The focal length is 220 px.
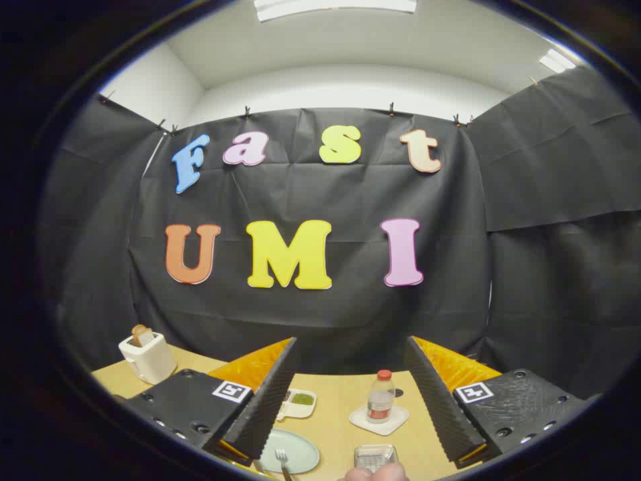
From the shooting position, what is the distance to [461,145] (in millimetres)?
897

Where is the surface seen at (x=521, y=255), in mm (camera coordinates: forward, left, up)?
(564, -775, -66)

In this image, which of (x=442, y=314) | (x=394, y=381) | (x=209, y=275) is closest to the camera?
(x=394, y=381)

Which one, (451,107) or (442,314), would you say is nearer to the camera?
(442,314)

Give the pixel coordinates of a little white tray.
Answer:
(298, 403)

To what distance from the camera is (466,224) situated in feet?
2.631

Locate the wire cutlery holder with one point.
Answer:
(374, 456)

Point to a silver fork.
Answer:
(282,461)

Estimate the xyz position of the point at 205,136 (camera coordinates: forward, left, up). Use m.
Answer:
(0.953, 0.692, 0.664)

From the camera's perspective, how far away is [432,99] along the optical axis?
3.351 feet

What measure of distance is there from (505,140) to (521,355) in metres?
1.101

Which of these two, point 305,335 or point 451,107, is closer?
point 305,335

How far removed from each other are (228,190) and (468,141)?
131.2 cm

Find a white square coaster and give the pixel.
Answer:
(379, 421)

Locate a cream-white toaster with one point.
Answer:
[147, 357]

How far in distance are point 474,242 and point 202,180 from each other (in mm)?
1333

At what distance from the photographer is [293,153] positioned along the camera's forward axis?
3.100ft

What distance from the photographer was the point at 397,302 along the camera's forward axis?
0.781 m

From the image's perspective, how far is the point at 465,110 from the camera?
963 millimetres

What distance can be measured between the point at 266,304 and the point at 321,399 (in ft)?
1.524

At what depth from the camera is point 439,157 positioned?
936 mm

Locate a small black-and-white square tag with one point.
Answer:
[232, 391]

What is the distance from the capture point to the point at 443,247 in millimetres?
817
